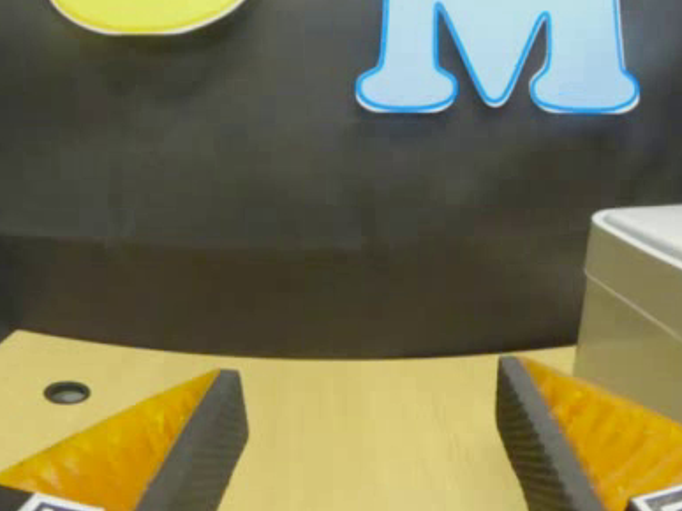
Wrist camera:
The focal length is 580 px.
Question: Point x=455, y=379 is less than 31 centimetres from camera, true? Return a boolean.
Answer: false

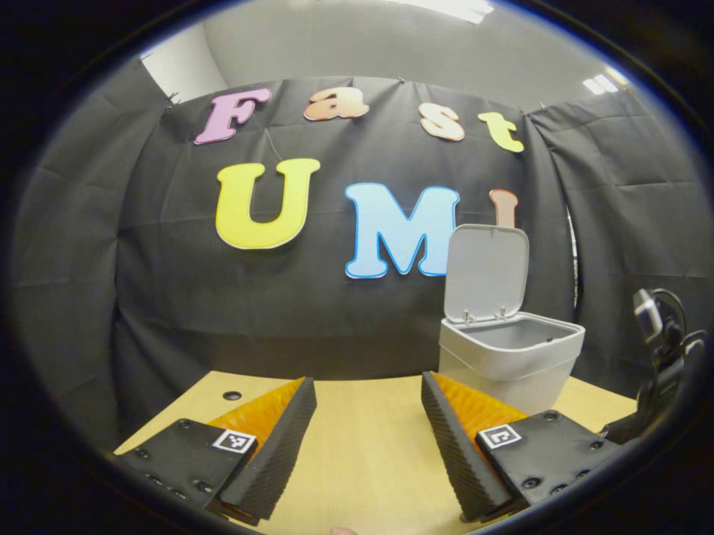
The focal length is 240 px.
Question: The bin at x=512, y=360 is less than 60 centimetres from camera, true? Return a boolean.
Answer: true

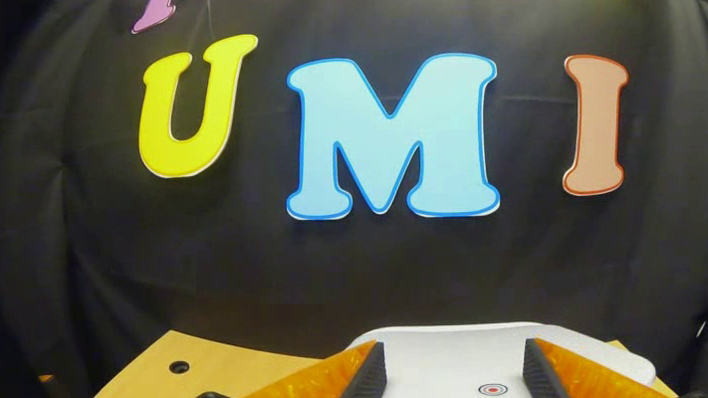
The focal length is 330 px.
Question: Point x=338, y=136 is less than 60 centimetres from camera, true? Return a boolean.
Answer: true

